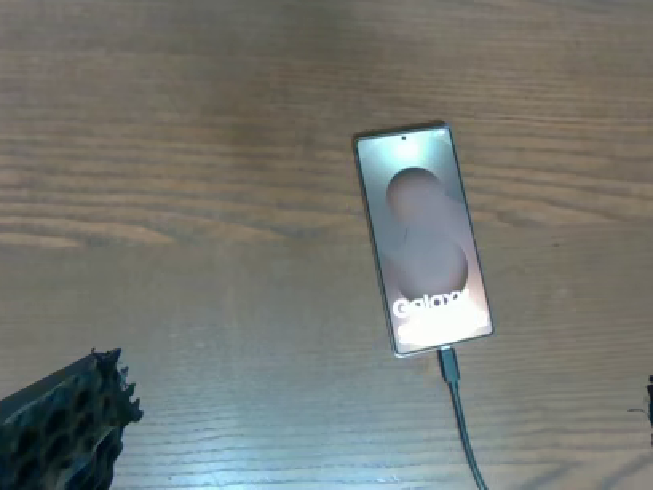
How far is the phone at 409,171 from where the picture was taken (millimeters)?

390 millimeters

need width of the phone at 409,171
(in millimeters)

75 millimeters

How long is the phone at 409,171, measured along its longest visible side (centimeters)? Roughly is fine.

16 centimeters

